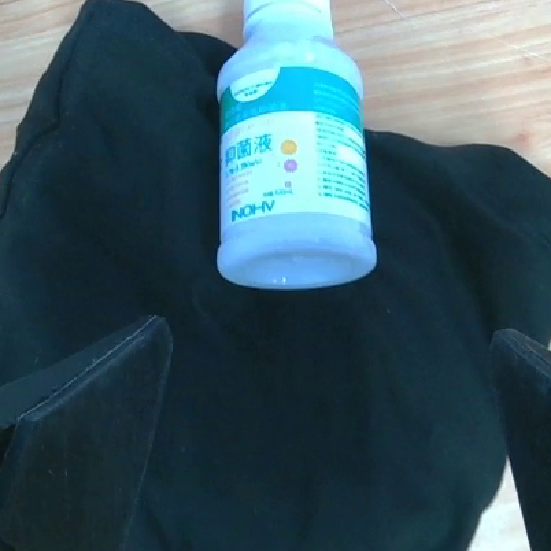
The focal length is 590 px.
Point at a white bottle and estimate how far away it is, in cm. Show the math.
Position in the image: (294, 132)
Endpoints: (220, 125), (364, 124)
Apparent size = √((364 - 220)² + (125 - 124)²) = 144 px
True size ≈ 4.1 cm
Depth = focal length × true size / apparent size = 590 × 4.1 / 144 = 16.8 cm
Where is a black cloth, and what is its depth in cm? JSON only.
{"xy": [150, 267], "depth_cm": 16.9}
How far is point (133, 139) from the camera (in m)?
0.169
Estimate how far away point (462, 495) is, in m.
0.206
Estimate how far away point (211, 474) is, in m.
0.175
